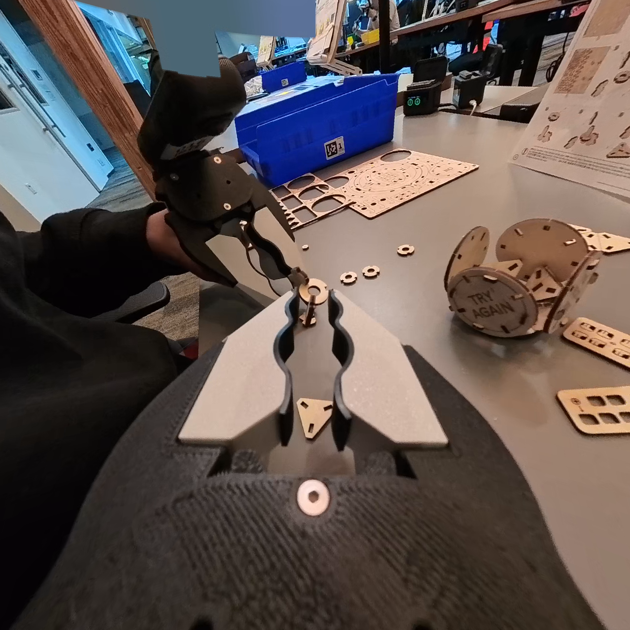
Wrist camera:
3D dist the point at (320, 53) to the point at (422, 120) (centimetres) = 75
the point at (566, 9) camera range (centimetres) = 143
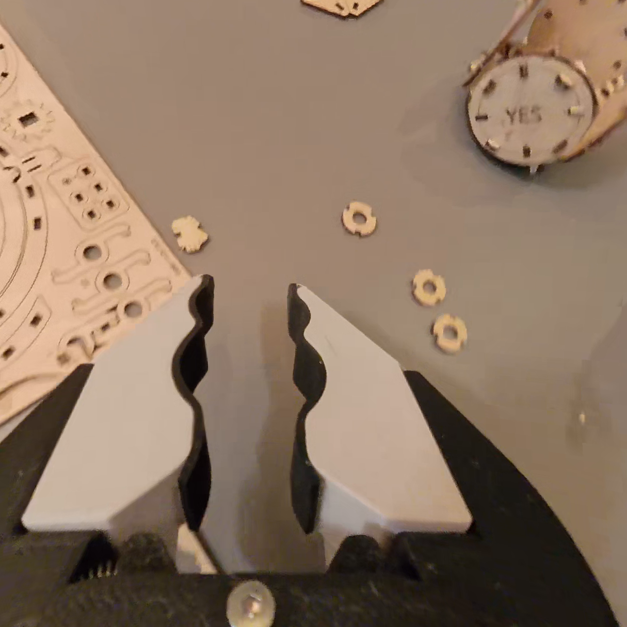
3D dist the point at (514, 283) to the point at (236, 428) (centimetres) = 16
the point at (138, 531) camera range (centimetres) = 6
